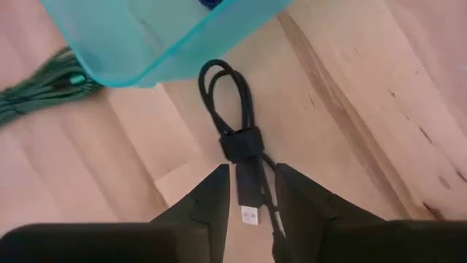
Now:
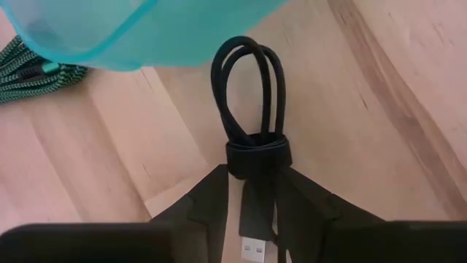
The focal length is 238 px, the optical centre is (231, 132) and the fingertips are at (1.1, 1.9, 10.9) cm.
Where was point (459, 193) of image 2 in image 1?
[376, 164]
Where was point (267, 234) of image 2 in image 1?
[258, 200]
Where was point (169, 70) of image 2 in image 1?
[170, 82]
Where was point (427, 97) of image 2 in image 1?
[352, 95]
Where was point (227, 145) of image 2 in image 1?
[220, 141]
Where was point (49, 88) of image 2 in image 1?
[76, 96]
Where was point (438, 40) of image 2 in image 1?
[358, 57]
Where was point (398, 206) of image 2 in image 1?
[337, 176]
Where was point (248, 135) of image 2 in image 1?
[235, 131]
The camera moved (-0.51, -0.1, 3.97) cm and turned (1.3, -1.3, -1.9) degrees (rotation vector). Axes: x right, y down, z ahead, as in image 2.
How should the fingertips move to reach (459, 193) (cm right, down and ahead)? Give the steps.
Match in image 1: (376, 164)
Lens distortion: small
Without the rotation = (376, 164) rotated by (-1.3, 1.3, 1.9) degrees = (383, 175)
Disparity in x = 383 - 459 = -76 px
Pixels from centre = 383 - 231 = 152 px
Depth = (focal length * move right - pixels from centre * move ahead) / disparity = (238 * (-0.51) - 152 * 3.97) / (-76) = (-121.38 - 603.44) / (-76) = -724.82 / (-76) = 9.5 cm
Right of the camera = (x - centre x) * depth / focal length = (459 - 231) * 9.5 / 238 = 9.1 cm
Down from the camera = (y - centre y) * depth / focal length = (193 - 132) * 9.5 / 238 = 2.4 cm
From the fingertips = (right, down, depth) - fingertips = (9.1, 2.4, 9.5) - (1.1, 1.9, 10.9) = (8.0, 0.5, -1.4) cm
Between the fingers? no
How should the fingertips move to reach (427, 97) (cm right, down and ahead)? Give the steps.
Match in image 1: (352, 95)
Lens distortion: small
Without the rotation = (352, 95) rotated by (-1.3, 1.3, 1.9) degrees = (360, 104)
Disparity in x = 360 - 427 = -67 px
Pixels from centre = 360 - 231 = 129 px
Depth = (focal length * move right - pixels from centre * move ahead) / disparity = (238 * (-0.51) - 129 * 3.97) / (-67) = (-121.38 - 512.13) / (-67) = -633.51 / (-67) = 9.5 cm
Right of the camera = (x - centre x) * depth / focal length = (427 - 231) * 9.5 / 238 = 7.8 cm
Down from the camera = (y - centre y) * depth / focal length = (97 - 132) * 9.5 / 238 = -1.4 cm
From the fingertips = (right, down, depth) - fingertips = (7.8, -1.4, 9.5) - (1.1, 1.9, 10.9) = (6.7, -3.3, -1.4) cm
Between the fingers? no
